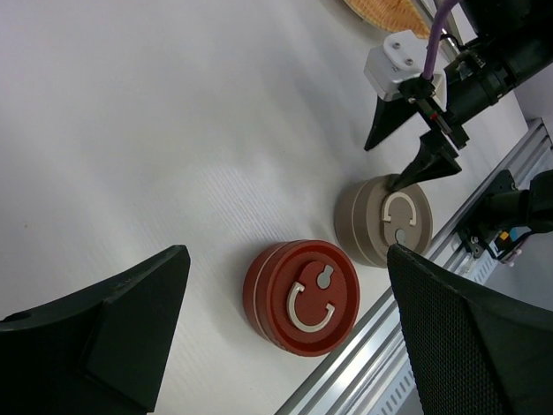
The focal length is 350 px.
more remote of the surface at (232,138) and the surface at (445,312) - the surface at (232,138)
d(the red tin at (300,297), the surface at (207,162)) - 170 millimetres
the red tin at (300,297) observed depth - 338 millimetres
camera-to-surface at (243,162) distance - 389 millimetres
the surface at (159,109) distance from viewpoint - 349 millimetres
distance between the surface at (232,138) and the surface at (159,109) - 81 millimetres
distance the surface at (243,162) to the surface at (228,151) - 21 millimetres
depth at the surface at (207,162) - 369 millimetres
